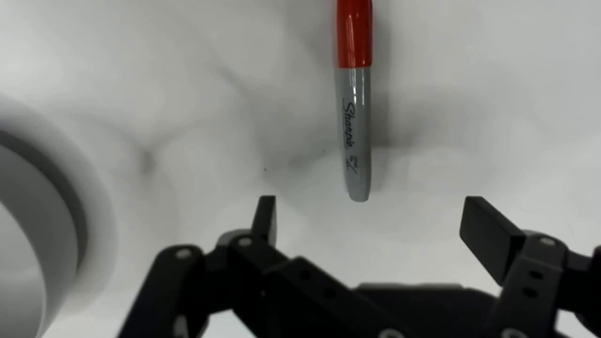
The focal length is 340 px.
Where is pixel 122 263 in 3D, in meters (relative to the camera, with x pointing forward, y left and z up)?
(0.272, 0.142, -0.073)

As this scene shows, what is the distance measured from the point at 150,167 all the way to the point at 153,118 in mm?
36

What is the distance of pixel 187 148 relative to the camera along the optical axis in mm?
237

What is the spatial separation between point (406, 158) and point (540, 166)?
0.087 meters

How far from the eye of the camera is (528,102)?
0.701 feet

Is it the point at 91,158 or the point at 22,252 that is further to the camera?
the point at 22,252

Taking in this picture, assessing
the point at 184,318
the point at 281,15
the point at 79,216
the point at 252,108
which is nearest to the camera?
the point at 184,318

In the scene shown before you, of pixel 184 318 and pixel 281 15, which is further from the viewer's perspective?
pixel 281 15

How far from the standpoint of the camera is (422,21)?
0.661ft

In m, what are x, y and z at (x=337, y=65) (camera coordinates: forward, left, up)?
(0.204, -0.021, 0.063)

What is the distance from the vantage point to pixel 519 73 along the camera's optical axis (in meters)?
0.208

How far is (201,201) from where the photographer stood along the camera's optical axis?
0.250m

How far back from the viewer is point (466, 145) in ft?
0.739

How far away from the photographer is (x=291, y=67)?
0.215 metres

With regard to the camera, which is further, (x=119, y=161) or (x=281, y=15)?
(x=119, y=161)

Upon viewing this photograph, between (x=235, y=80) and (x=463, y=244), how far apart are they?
0.646ft

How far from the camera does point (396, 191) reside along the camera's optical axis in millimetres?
239

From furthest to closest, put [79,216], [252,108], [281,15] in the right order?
[79,216], [252,108], [281,15]

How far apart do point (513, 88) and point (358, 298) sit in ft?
0.632

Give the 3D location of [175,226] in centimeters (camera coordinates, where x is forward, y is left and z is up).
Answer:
(25.8, 9.5, -4.2)

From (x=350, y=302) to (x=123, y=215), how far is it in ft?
0.751

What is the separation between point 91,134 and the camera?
237mm

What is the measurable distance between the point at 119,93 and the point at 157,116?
27mm
